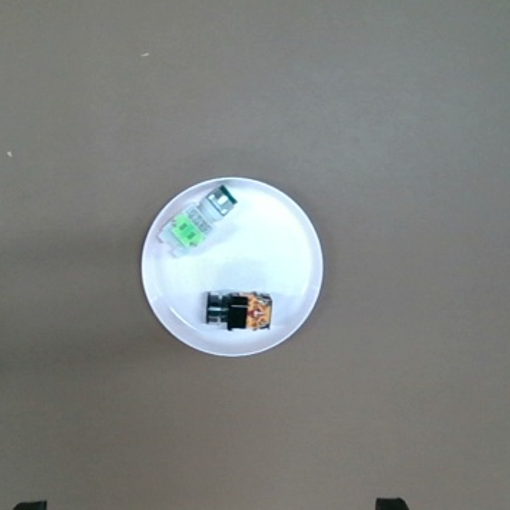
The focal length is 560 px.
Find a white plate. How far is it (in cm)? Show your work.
Pixel: (287, 234)
Opposite edges: (141, 267), (323, 267)
Apparent span = 323 - 141 = 182 px
True span ~ 18.9 cm
Distance from the camera = focal length * true span / apparent span = 560 * 18.9 / 182 = 58.2 cm
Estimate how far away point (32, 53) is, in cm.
53.8
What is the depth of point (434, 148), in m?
0.56
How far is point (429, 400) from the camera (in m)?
0.62
